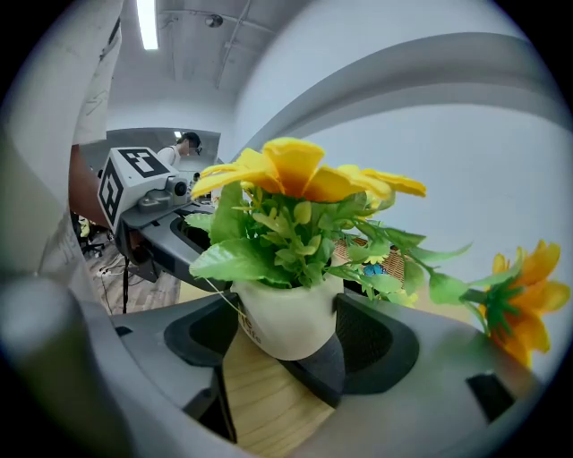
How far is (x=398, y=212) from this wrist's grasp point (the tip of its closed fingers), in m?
0.51

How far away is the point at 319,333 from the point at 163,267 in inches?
5.58

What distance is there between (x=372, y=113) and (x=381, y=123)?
0.08 metres

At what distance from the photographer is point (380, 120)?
394 mm

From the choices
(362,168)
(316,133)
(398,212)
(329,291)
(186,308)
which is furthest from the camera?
(316,133)

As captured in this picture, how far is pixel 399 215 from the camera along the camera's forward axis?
39.3 centimetres

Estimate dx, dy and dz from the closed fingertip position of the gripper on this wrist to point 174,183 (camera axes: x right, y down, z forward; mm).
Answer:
(-132, -107, 28)

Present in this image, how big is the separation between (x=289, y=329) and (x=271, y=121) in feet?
3.77

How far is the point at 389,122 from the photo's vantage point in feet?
1.21

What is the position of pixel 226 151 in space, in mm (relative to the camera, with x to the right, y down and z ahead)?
(-1197, -1518, 2379)

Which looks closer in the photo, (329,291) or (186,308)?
(186,308)

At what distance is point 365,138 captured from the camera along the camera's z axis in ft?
1.52

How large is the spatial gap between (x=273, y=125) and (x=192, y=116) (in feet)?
7.85

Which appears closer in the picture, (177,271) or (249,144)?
(177,271)

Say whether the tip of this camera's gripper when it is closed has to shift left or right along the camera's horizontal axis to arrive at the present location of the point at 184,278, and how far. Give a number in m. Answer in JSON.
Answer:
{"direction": "left", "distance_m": 0.080}

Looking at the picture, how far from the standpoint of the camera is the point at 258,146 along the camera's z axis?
137.3 centimetres

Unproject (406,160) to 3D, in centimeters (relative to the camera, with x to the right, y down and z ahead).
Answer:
(41.3, -23.2, 35.1)

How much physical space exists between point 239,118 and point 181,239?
93.67 inches

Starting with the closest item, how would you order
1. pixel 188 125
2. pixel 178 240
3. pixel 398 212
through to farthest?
pixel 178 240 < pixel 398 212 < pixel 188 125

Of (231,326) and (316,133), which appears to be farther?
(316,133)

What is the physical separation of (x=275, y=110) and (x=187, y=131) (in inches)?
96.71

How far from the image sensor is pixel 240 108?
1684mm

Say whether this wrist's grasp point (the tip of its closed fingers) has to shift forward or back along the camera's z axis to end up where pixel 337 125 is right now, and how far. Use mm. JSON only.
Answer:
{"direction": "forward", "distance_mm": 460}

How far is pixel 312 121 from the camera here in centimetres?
71.2

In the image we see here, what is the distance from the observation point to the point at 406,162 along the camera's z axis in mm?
349

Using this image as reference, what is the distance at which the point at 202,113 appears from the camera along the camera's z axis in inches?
76.51

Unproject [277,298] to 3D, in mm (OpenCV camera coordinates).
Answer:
(-5, 39, 68)
